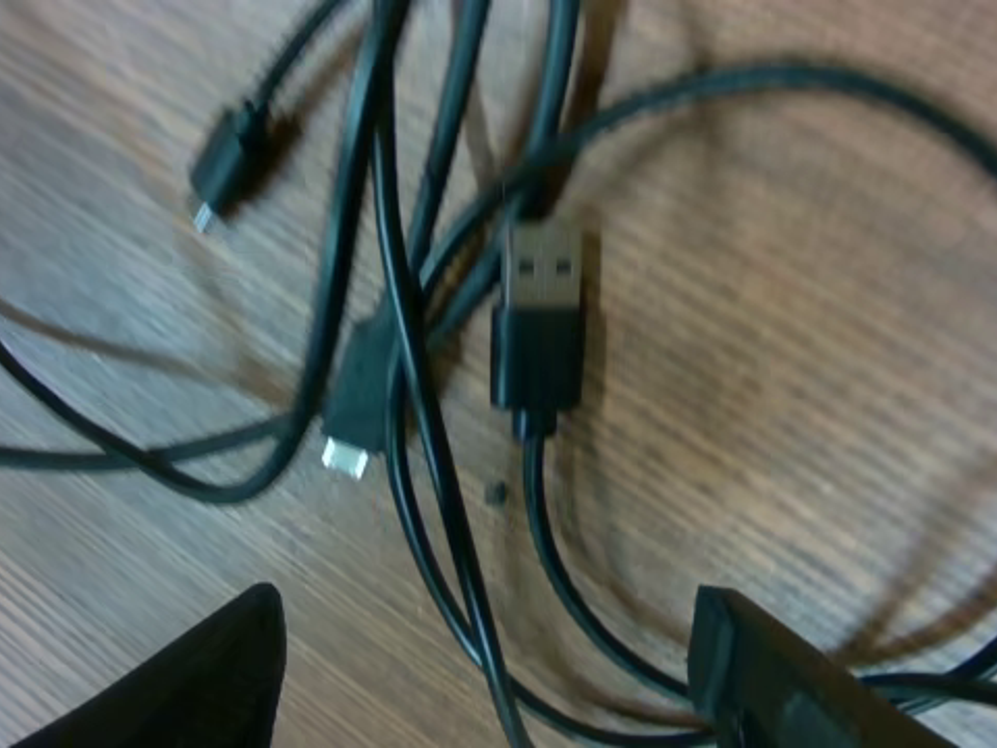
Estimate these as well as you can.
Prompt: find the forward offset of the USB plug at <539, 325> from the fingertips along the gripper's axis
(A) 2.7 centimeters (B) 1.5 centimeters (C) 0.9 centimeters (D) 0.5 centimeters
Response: A

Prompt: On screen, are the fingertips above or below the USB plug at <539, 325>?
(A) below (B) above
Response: A

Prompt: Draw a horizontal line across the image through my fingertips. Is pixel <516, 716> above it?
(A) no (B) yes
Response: A

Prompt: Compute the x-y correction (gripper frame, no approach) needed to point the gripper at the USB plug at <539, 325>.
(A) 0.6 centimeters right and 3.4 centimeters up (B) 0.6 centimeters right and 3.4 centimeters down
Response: A

